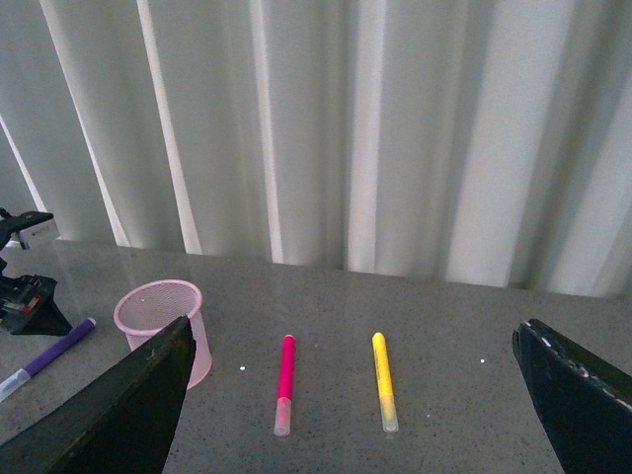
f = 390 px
**Question:** Which is further off, the pink cup or the spot at [9, 137]? Answer in JSON.
**Answer:** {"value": "spot at [9, 137]"}

**Question:** How far is the spot at [4, 337] away from the spot at [356, 297]? (in millimeters) Answer in JSON.
**Answer:** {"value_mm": 493}

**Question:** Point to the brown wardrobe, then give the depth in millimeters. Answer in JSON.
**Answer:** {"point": null, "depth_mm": null}

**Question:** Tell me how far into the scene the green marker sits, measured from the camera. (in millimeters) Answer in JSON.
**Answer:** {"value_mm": null}

